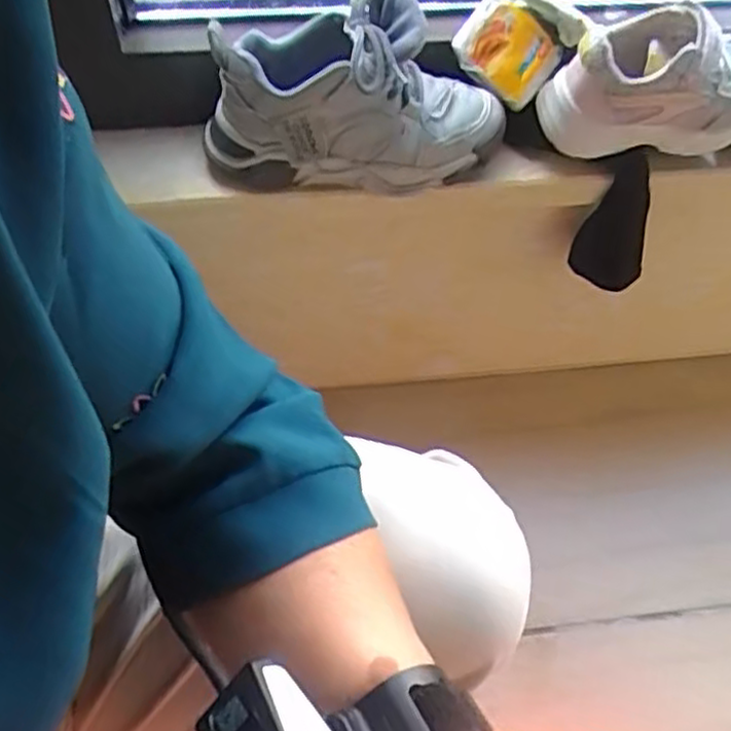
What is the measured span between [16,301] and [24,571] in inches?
3.07

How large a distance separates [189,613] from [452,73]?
44.2 centimetres

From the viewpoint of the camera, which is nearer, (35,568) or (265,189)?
(35,568)

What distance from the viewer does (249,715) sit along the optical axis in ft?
0.75

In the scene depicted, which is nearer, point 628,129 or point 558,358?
point 628,129

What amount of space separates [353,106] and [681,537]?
1.804 feet

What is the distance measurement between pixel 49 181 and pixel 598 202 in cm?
49.2

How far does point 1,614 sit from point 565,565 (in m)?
0.61

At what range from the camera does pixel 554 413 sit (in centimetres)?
82.2

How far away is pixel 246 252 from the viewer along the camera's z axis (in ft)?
2.12

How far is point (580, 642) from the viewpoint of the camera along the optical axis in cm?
70.1

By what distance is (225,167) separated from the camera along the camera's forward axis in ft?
1.81

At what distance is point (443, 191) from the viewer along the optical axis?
58.2 centimetres

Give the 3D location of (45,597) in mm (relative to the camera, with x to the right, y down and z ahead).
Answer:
(-91, 66, 211)

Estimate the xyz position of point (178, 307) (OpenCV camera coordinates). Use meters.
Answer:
(-0.069, -0.021, 0.274)

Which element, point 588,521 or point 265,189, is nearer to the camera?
point 265,189

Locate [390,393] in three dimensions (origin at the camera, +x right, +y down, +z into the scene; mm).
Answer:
(27, 31, 824)

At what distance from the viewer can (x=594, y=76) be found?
0.52 meters

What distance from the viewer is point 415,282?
0.71m

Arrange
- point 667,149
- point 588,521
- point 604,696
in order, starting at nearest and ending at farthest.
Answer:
point 667,149 → point 604,696 → point 588,521

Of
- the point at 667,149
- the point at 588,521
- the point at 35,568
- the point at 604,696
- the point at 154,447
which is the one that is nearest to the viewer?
the point at 35,568

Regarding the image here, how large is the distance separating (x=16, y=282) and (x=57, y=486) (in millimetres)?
57

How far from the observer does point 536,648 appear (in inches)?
27.57
